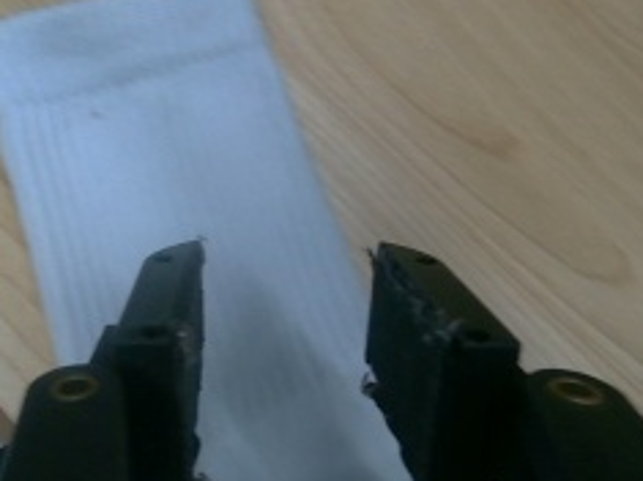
Point column 119, row 225 to point column 132, row 121, how far in cm?
Answer:
About 2.7 cm apart.
Out of point column 132, row 121 and point column 485, row 50, which one is the farther away?
Answer:
I think point column 485, row 50.
Find the distance between point column 584, row 31 and the camera. Answer in cm.
Answer:
Point column 584, row 31 sits about 18.2 cm away.
Distance, point column 403, row 206 to point column 485, row 50 in cm?
Answer:
Approximately 5.3 cm.
Quick one: depth of point column 119, row 225 in cm?
Answer:
That's 13.6 cm.
the depth at point column 403, row 206 in cm?
Answer:
Its depth is about 15.4 cm.
What's the 3D distance point column 584, row 31 to point column 600, row 173 in cm?
Answer:
4.3 cm
Depth estimate for point column 482, row 135, please. Answer in cm.
Answer:
16.5 cm from the camera.
